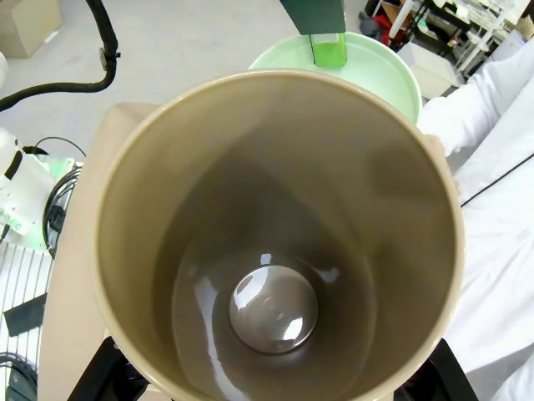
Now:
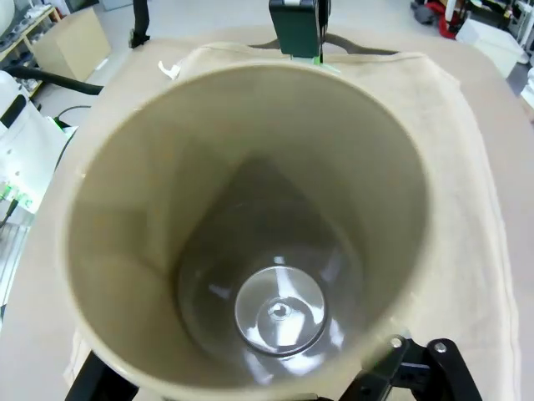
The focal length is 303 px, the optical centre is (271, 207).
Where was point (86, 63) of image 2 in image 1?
[37, 36]
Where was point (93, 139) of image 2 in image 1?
[88, 205]
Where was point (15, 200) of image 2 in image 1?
[7, 225]
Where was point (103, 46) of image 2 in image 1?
[55, 19]
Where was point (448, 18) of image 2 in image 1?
[392, 35]
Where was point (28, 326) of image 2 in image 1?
[65, 338]
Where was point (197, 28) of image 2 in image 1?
[148, 11]
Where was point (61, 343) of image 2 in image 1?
[92, 347]
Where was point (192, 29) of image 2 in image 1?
[143, 12]
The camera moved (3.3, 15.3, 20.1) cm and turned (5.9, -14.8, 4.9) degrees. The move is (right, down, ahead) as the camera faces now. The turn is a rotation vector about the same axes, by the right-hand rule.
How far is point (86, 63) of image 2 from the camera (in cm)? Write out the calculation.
In image 1: (37, 36)
Lens distortion: too large to triangulate
Depth by eye ≈ 196.6 cm
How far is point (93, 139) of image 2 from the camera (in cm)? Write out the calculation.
In image 1: (88, 205)
Lens distortion: too large to triangulate
Depth by eye ≈ 32.3 cm
